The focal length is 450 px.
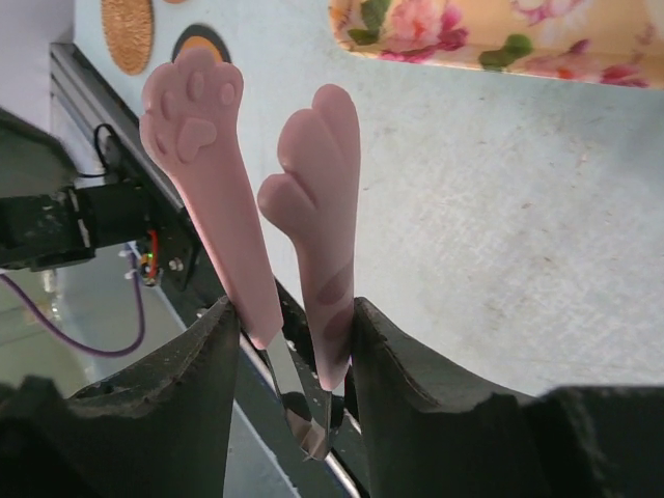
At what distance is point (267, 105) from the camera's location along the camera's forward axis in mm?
311

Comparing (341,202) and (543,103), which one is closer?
(341,202)

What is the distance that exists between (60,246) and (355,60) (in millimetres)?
290

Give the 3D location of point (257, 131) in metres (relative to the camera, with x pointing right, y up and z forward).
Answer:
(-0.055, 0.086, 0.324)

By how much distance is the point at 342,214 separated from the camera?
112mm

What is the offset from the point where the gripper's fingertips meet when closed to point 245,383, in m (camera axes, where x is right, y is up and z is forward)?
(-0.067, -0.105, 0.257)

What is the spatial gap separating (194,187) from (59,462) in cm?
7.4

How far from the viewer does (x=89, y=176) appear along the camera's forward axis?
52.0 cm

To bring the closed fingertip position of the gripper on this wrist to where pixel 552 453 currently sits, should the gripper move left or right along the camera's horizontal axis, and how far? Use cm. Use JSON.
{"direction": "right", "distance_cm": 3.1}

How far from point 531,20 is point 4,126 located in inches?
7.59

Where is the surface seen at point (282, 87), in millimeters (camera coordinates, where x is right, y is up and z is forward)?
(-33, 108, 296)

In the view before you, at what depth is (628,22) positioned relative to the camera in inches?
6.59

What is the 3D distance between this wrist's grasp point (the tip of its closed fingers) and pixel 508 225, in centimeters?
12.0

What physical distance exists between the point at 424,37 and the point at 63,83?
1.802 feet

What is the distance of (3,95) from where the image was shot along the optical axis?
57.9 cm

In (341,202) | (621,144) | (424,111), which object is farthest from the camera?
(424,111)

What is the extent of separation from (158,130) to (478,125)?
16.2cm

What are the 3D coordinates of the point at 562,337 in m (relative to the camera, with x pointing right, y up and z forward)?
(0.105, -0.040, 0.211)

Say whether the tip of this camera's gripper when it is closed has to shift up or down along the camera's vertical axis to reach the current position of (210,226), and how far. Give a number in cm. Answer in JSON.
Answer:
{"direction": "up", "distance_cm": 2.4}

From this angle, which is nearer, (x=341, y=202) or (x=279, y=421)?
(x=341, y=202)

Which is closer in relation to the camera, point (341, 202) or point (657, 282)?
point (341, 202)

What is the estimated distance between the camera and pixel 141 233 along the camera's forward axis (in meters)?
0.448

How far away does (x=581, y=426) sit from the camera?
0.034 m

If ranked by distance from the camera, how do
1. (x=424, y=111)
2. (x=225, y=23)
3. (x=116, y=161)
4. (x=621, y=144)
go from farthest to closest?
(x=116, y=161), (x=225, y=23), (x=424, y=111), (x=621, y=144)

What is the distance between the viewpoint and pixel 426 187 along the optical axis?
241mm

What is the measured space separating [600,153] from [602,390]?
180 mm

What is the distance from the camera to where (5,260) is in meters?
0.345
